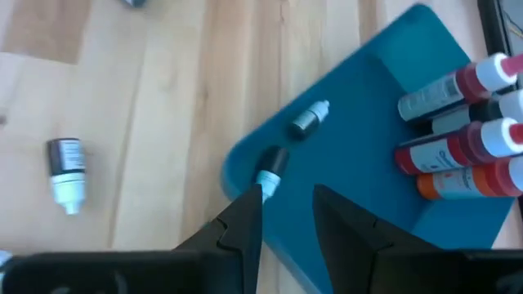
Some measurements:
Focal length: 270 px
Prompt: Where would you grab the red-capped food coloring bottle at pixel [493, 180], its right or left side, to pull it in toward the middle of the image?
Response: left

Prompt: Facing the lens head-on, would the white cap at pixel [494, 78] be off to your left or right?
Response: left

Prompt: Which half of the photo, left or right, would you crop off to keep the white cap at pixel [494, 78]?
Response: left

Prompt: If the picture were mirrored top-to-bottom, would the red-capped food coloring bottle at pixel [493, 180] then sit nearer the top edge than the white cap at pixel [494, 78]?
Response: yes

